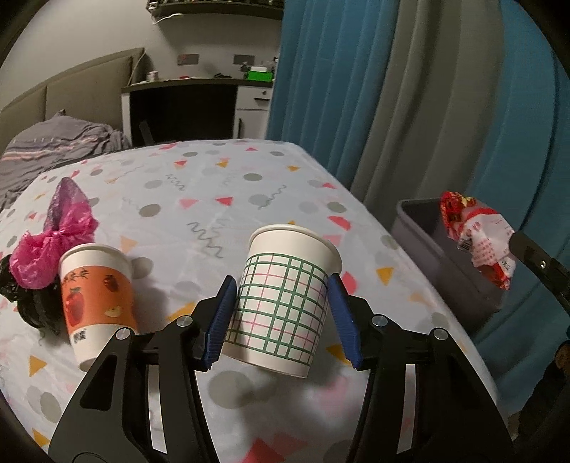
**Do you think the spot at pixel [182, 323] or the spot at pixel [402, 221] is closer to the camera?**
The spot at pixel [182, 323]

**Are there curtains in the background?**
Yes, there are curtains

**What's the camera depth reading for the spot at pixel [269, 297]?**
10.5 cm

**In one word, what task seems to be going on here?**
Cleaning

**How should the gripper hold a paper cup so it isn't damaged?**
Gently, without crushing it

**what is distance of the spot at pixel [455, 174] to the camera**
33.8 cm

**How far is the grid-patterned paper cup at [283, 303] from me, looking through this camera?**
10.3 cm

